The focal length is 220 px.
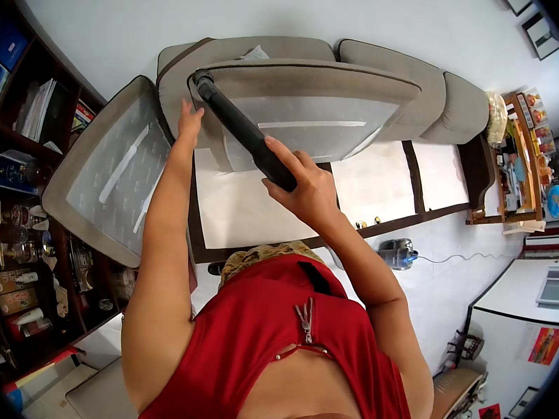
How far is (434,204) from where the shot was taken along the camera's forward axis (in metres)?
1.39

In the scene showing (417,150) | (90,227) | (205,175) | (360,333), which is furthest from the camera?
(417,150)

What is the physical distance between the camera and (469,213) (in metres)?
1.72

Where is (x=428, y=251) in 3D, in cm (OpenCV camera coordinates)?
(141.3, 41.3, 165.2)

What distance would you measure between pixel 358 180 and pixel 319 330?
4.060ft

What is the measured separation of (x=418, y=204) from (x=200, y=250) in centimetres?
152.9

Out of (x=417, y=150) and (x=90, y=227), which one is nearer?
(x=90, y=227)

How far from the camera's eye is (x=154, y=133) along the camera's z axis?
95.4 centimetres

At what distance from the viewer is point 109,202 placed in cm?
73.5

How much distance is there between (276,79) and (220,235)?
0.86m

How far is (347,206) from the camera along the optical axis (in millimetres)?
1294

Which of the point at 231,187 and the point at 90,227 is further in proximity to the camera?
the point at 231,187

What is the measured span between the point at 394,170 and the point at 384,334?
4.485ft

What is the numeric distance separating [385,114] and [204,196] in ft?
3.23

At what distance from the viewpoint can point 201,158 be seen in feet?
3.91

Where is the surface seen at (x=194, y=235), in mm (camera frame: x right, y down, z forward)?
(-460, 145, 1106)

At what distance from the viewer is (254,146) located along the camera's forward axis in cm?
29.4

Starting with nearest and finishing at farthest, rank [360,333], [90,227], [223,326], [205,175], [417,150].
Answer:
[223,326]
[360,333]
[90,227]
[205,175]
[417,150]

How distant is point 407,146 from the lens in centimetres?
141.2

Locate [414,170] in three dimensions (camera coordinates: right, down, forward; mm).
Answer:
(1044, -284, 1399)

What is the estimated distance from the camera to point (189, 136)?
44.1 centimetres

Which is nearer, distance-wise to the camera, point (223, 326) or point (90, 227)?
point (223, 326)

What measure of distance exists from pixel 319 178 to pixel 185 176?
10.88 inches
